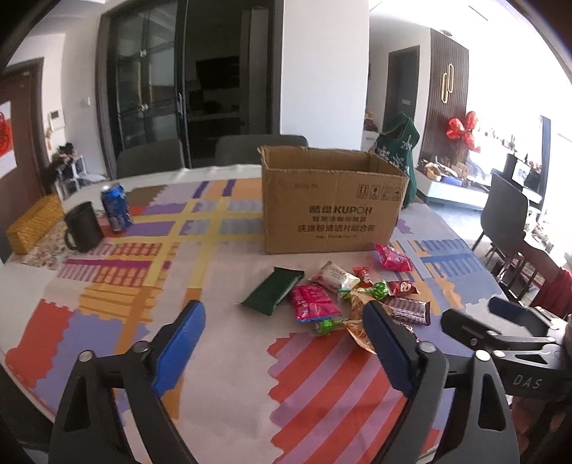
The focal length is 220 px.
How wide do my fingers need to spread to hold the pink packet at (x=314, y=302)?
0.049 metres
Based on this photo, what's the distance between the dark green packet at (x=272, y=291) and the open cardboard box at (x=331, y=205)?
0.150 metres
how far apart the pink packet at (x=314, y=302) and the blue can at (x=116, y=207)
0.453 metres
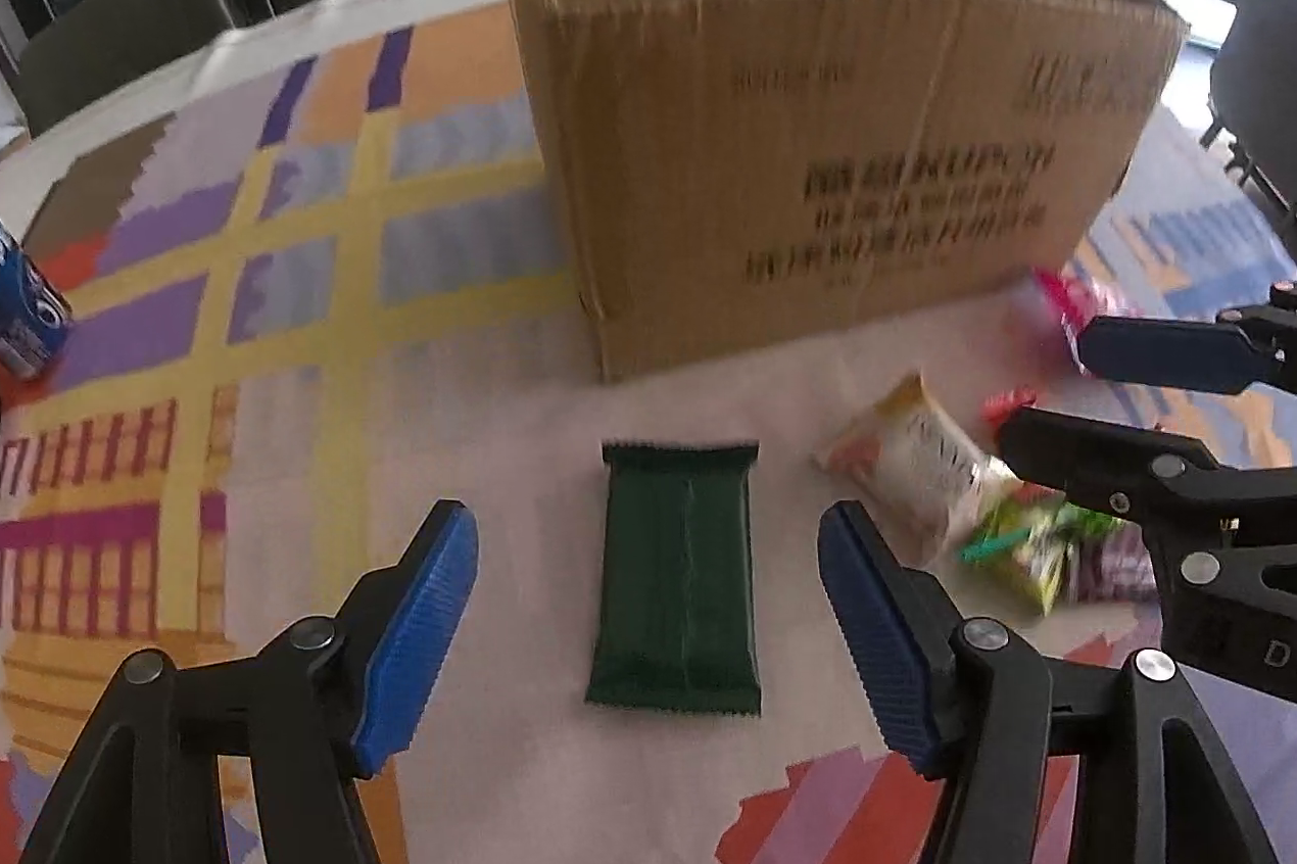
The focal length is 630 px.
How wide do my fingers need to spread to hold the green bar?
0.047 metres
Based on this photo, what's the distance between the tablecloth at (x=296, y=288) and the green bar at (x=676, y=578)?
0.228 metres
